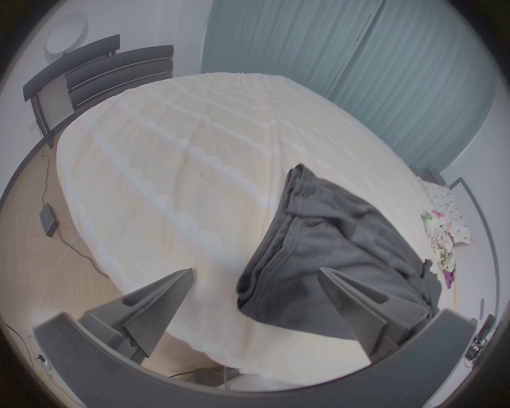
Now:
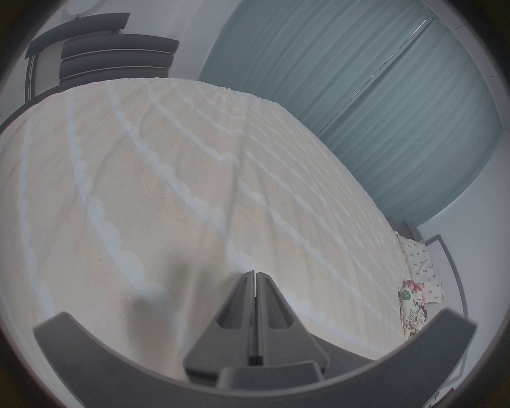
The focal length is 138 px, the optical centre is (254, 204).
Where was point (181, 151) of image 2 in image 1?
[242, 108]
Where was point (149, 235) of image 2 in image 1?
[247, 131]
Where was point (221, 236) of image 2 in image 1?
[278, 130]
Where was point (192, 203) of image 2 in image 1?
[260, 124]
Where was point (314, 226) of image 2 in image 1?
[326, 140]
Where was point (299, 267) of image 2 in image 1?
[320, 152]
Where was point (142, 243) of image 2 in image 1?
[246, 133]
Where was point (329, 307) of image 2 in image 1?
[346, 175]
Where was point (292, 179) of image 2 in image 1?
[306, 119]
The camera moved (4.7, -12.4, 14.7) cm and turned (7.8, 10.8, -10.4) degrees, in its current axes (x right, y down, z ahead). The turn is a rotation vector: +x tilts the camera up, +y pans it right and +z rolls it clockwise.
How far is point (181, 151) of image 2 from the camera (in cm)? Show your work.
In image 1: (242, 108)
Lens distortion: too large to triangulate
Estimated depth ≈ 15.7 cm
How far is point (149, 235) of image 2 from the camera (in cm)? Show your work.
In image 1: (247, 131)
Lens distortion: too large to triangulate
Estimated depth ≈ 8.9 cm
